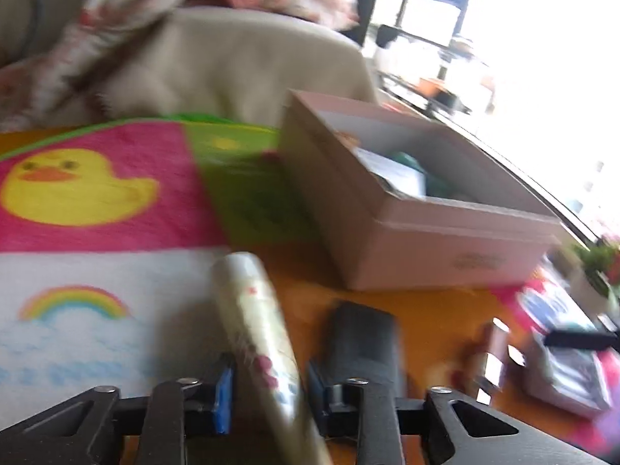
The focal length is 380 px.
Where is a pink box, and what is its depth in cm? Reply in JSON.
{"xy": [385, 241], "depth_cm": 20.7}
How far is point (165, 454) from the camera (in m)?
0.067
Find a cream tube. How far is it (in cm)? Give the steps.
Location: (244, 292)
Endpoints: (248, 371), (293, 356)
Span in the image = √((293 − 248)² + (371 − 356)²) = 47 px
Physical span ≈ 1.7 cm
Depth = focal length × physical span / span in the image = 380 × 1.7 / 47 = 13.7 cm
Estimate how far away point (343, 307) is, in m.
0.208
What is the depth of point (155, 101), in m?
0.368
